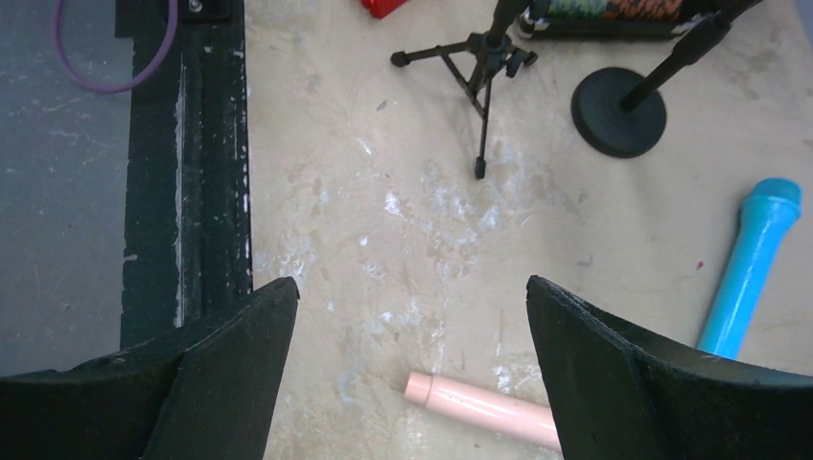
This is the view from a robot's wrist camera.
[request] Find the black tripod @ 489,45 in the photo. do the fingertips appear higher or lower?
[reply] lower
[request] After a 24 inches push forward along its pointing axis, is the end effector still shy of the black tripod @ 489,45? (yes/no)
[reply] no
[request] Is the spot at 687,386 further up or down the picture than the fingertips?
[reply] down
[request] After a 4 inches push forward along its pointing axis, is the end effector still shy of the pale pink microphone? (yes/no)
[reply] no
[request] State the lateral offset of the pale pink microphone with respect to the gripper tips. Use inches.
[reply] 1.9 inches right
